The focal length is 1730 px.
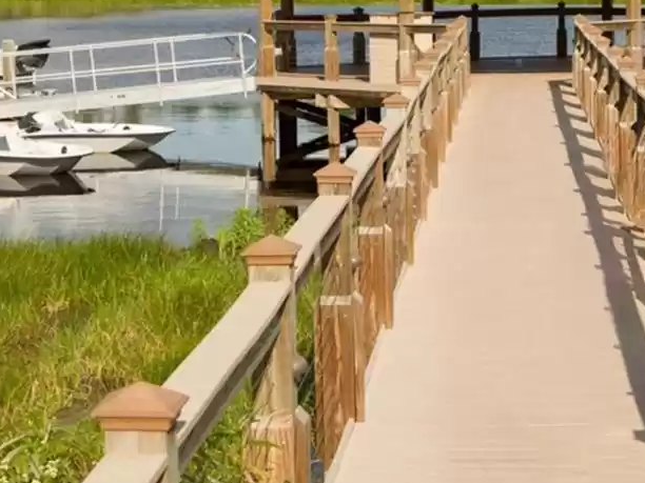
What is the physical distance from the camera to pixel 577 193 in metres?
12.7

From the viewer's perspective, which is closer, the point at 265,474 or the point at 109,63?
the point at 265,474

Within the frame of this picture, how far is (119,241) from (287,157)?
1102cm

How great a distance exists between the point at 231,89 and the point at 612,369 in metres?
25.5

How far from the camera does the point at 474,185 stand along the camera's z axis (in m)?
13.3

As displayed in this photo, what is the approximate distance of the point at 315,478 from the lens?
20.3ft

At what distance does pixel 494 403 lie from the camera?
6836 millimetres

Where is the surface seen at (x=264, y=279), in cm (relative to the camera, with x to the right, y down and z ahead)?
(-16, 11, 491)

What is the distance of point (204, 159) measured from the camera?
101 ft

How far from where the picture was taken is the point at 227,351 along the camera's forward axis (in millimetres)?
4150

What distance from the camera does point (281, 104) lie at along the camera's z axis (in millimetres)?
28929

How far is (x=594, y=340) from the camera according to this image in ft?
25.9

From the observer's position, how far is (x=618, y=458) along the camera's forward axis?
6.07m

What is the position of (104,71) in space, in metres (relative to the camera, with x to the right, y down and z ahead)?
(-3.84, -3.02, 30.68)

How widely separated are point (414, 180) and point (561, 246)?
3.91ft

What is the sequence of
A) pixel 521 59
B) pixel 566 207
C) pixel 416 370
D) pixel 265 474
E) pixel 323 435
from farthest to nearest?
1. pixel 521 59
2. pixel 566 207
3. pixel 416 370
4. pixel 323 435
5. pixel 265 474

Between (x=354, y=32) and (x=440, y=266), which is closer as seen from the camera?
(x=440, y=266)

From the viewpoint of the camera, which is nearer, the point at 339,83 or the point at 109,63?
the point at 339,83

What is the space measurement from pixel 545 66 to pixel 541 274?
17156mm

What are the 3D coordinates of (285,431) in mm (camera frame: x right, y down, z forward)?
(-101, 520, 4796)

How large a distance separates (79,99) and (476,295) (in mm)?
23662

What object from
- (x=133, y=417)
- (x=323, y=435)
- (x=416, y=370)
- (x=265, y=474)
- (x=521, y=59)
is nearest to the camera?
(x=133, y=417)

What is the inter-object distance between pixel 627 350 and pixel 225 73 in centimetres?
4159
